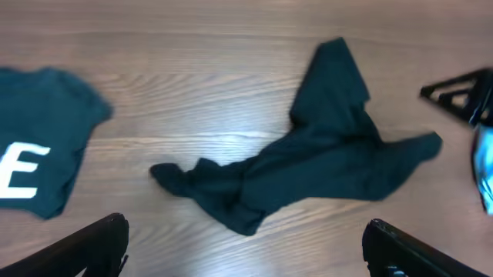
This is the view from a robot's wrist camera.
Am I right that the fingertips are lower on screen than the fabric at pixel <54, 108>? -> Yes.
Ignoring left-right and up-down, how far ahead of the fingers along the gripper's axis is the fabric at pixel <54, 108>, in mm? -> 312 millimeters forward.
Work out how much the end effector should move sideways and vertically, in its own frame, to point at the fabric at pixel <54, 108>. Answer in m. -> You'd move 0.315 meters to the left and 0.061 meters down.
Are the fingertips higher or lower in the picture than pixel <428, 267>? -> The fingertips are higher in the picture.
